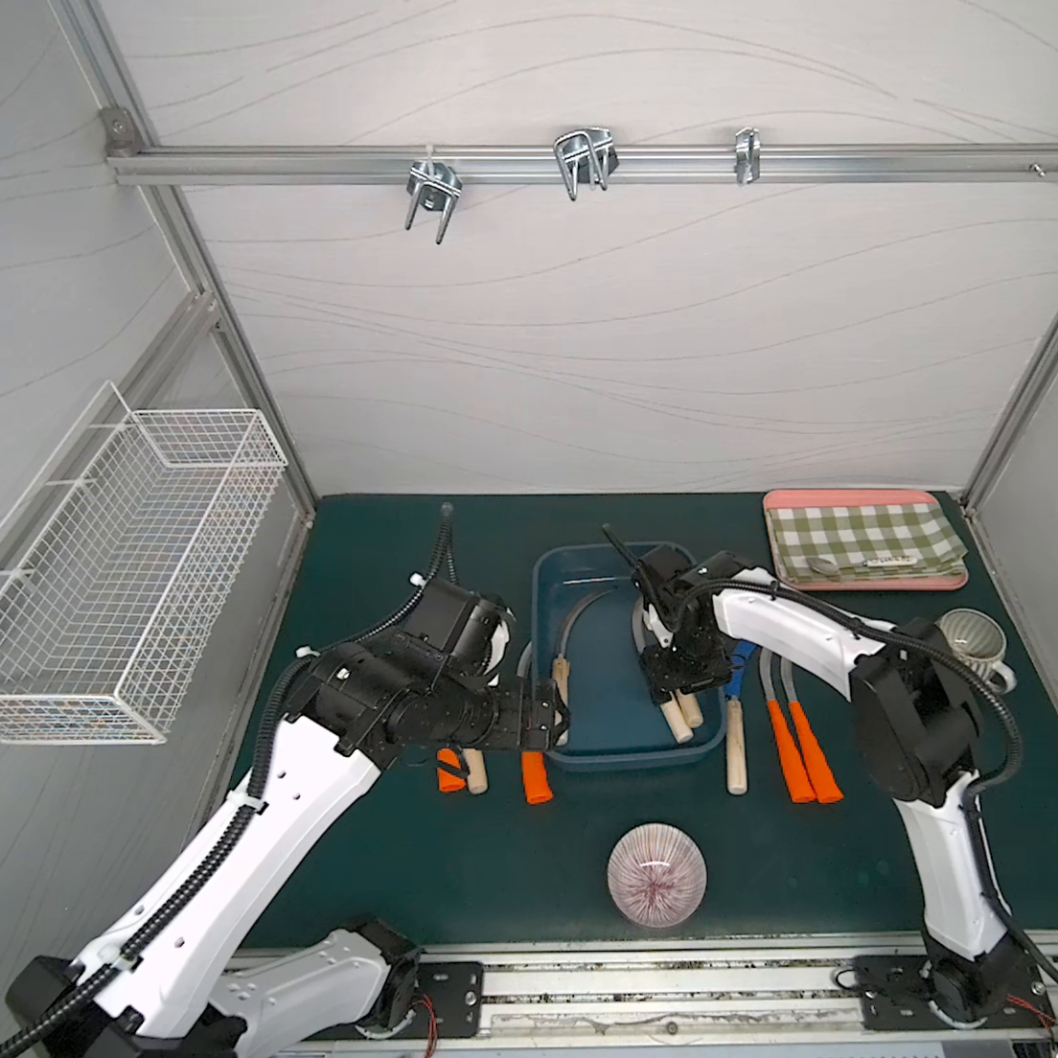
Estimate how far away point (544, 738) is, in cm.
63.4
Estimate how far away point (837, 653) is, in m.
0.589
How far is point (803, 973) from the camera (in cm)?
78.4
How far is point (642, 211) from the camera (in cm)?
88.8
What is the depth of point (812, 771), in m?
0.909
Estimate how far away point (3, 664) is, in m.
0.606
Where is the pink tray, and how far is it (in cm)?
(775, 499), 124.0 cm
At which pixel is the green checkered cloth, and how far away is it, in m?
(837, 543), 1.168 m
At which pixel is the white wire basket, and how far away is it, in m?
(93, 604), 0.697 m
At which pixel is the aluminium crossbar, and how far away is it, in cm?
(599, 161), 74.9 cm
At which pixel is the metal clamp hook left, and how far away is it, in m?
(432, 184), 0.812 m
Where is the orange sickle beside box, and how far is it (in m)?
(537, 783), 0.894 m
